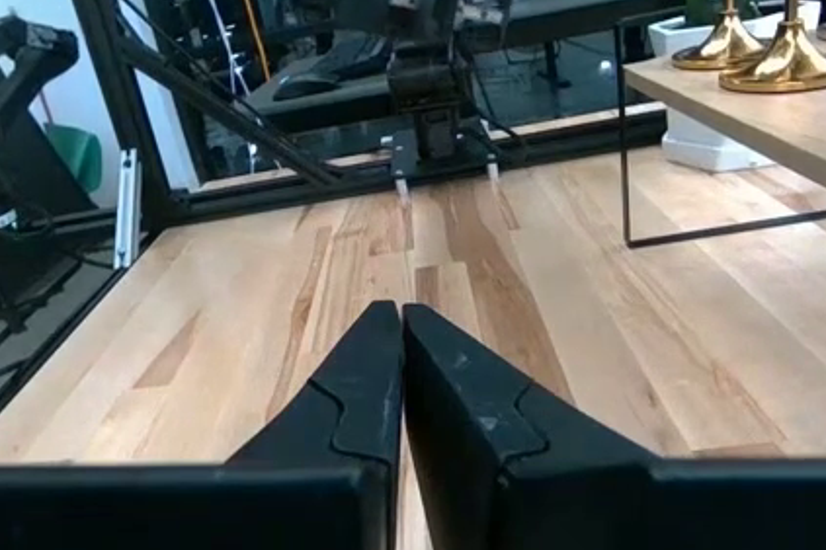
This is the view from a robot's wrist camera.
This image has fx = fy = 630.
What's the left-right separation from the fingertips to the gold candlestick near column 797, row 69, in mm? 230 millimeters to the right
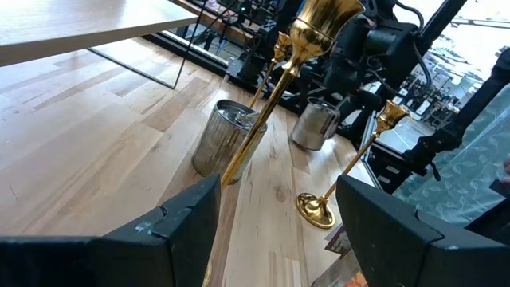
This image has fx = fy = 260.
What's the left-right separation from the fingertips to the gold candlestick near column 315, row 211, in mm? 79 millimeters to the right
